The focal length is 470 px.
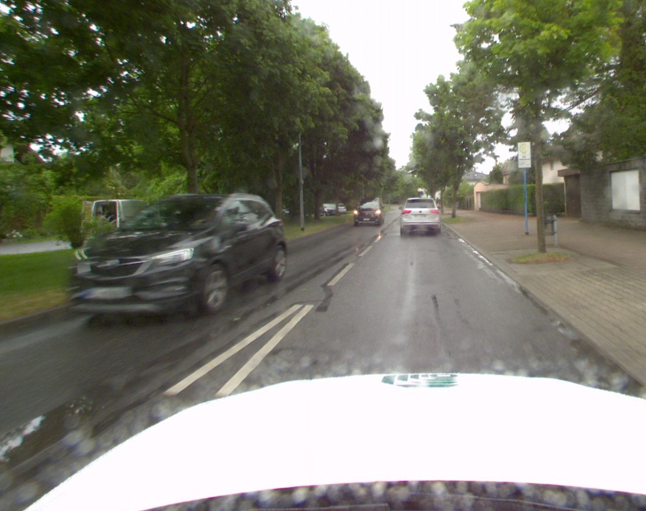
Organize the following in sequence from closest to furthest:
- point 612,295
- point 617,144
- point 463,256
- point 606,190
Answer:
point 612,295, point 463,256, point 617,144, point 606,190

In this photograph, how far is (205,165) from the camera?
71.3ft

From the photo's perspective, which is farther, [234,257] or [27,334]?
[234,257]

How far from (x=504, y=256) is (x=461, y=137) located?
24.6m

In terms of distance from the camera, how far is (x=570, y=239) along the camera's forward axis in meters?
12.8

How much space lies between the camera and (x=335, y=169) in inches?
1409

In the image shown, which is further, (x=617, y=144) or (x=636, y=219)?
(x=617, y=144)

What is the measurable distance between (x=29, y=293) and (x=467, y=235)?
14.1 m

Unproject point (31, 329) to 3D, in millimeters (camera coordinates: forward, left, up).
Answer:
(6687, 3462, -831)

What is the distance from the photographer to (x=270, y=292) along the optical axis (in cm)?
809

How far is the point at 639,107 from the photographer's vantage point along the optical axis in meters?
15.9

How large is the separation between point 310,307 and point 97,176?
11528 mm

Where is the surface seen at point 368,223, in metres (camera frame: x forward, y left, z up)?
(29.63, -3.04, 1.97)

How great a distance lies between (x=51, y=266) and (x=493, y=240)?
1296 centimetres

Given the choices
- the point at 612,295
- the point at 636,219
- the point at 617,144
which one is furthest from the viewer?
the point at 617,144

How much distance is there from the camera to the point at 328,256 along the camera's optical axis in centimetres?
1291

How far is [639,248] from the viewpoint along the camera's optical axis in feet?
32.3

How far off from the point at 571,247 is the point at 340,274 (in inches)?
253

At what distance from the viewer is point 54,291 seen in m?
8.72

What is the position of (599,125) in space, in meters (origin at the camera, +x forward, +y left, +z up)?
(14.40, -9.62, 4.41)

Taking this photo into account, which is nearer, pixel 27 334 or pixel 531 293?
pixel 27 334

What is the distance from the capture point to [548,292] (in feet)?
22.1

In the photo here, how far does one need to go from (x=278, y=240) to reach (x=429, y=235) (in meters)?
11.0
